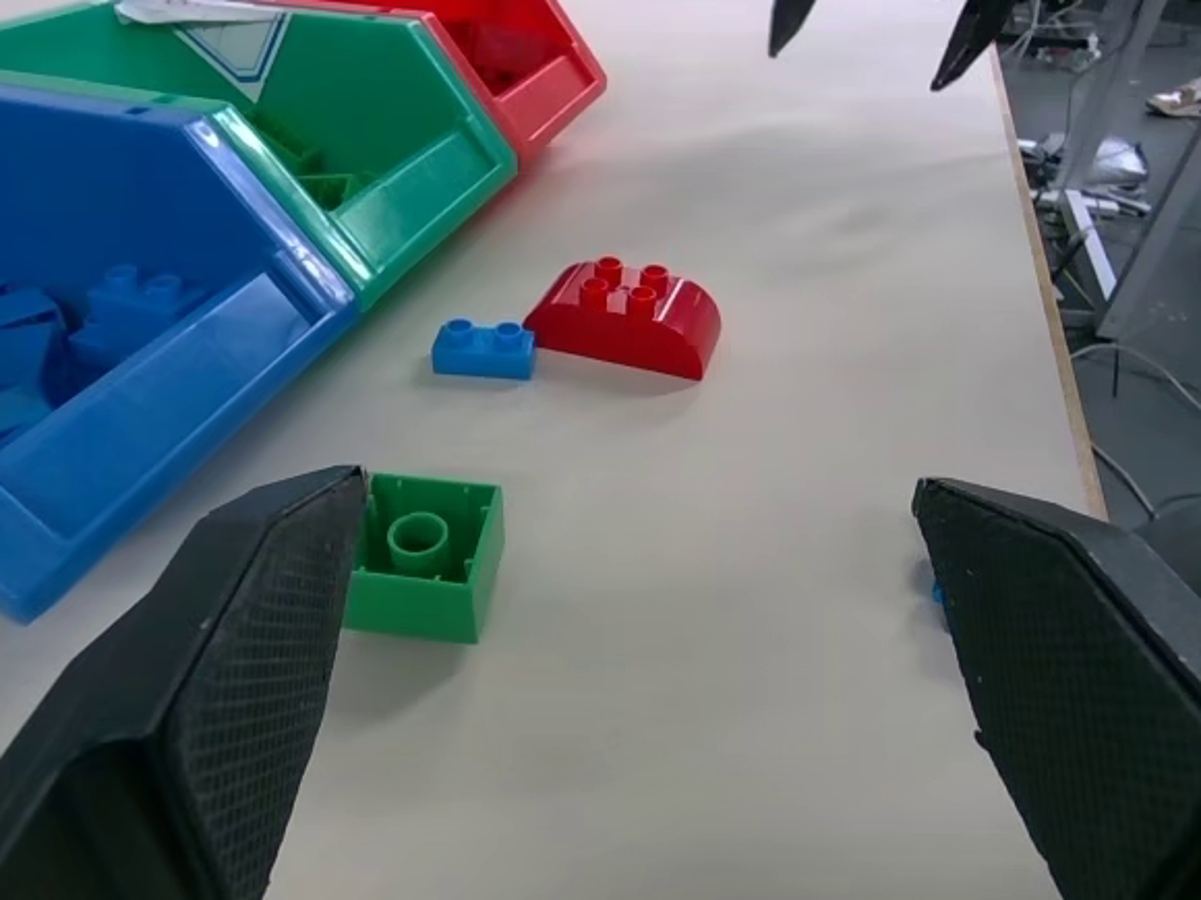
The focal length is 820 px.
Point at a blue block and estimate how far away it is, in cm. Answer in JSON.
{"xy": [466, 350], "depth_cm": 25.4}
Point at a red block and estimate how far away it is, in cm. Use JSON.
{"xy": [640, 319], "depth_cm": 25.2}
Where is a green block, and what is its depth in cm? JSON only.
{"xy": [433, 532], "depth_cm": 18.1}
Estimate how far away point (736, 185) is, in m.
0.369
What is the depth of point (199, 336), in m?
0.197
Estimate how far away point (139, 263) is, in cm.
24.5
